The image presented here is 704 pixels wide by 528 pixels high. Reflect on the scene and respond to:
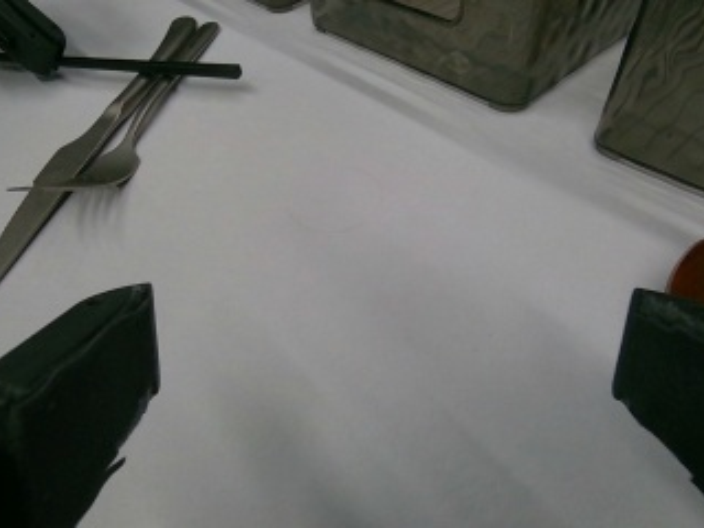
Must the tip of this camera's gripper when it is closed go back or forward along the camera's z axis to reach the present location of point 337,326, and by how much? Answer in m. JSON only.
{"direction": "forward", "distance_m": 0.040}

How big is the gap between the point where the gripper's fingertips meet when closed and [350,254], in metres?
0.06

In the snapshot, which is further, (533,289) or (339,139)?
(339,139)

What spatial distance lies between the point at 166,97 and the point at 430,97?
14.0cm

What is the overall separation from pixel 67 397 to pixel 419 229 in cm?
13.5

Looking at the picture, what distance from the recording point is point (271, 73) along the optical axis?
0.851 feet

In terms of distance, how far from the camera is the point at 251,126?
23.0 cm

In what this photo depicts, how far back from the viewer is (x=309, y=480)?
0.12 metres

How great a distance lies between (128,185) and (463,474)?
6.98 inches

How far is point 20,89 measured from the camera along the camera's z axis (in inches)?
10.84

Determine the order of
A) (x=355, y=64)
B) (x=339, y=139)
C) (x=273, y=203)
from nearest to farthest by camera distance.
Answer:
(x=273, y=203), (x=339, y=139), (x=355, y=64)

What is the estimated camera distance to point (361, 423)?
0.13 m

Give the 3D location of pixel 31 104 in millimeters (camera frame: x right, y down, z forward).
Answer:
(-181, -90, 262)

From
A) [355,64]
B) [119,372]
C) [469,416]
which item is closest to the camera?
[119,372]

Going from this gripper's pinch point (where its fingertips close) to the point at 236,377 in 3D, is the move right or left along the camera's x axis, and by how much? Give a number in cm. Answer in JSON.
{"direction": "left", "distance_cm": 4.0}

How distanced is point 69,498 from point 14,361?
0.062 ft

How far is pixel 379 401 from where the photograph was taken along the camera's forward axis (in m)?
0.14

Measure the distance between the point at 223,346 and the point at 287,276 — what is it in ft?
0.11

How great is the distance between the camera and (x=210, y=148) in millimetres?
220

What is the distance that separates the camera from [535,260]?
0.16m

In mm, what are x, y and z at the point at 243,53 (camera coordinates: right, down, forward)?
(-64, -123, 277)

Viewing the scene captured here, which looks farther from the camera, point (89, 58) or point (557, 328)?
point (89, 58)

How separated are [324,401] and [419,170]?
4.11 inches

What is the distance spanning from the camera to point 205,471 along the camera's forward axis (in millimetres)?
127

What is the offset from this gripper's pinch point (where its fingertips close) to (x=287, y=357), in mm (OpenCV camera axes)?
(-25, 22, 34)

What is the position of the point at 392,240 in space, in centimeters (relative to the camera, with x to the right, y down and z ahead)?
(1.5, -0.8, 17.4)

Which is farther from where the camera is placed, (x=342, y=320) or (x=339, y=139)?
(x=339, y=139)
